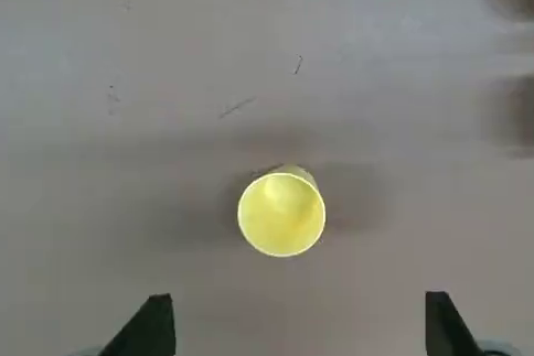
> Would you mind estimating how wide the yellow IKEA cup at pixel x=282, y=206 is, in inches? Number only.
3.1
